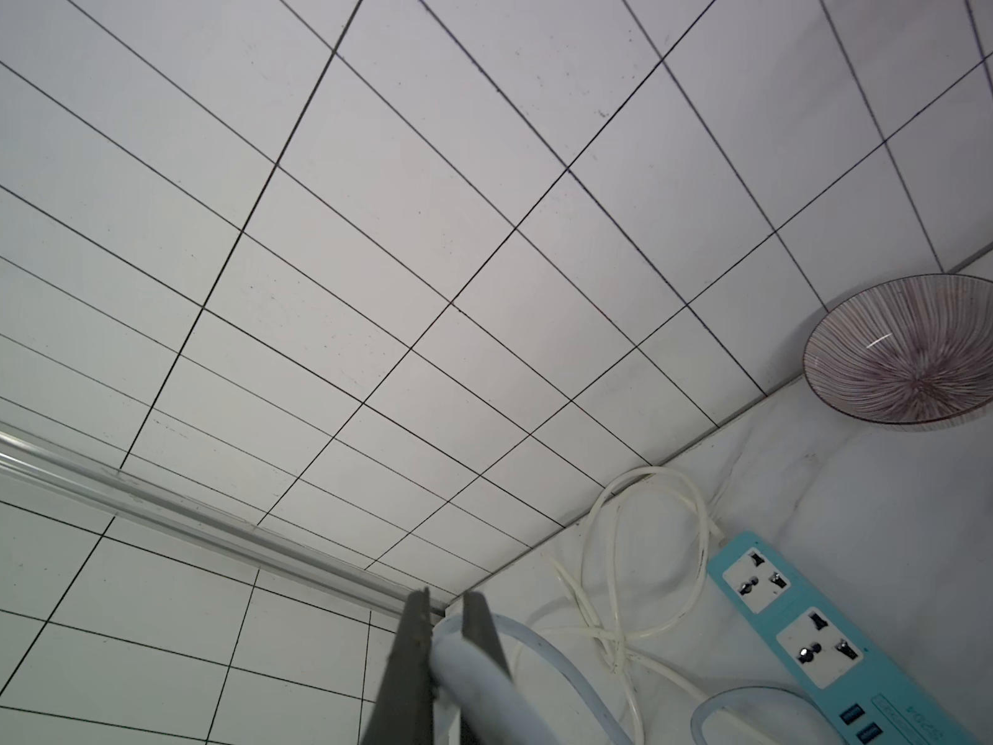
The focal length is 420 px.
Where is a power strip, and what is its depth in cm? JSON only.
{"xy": [877, 707], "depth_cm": 23.5}
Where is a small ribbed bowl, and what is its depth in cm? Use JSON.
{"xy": [910, 355], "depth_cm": 31.0}
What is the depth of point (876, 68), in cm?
25.7
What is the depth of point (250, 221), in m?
0.306
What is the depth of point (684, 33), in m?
0.247
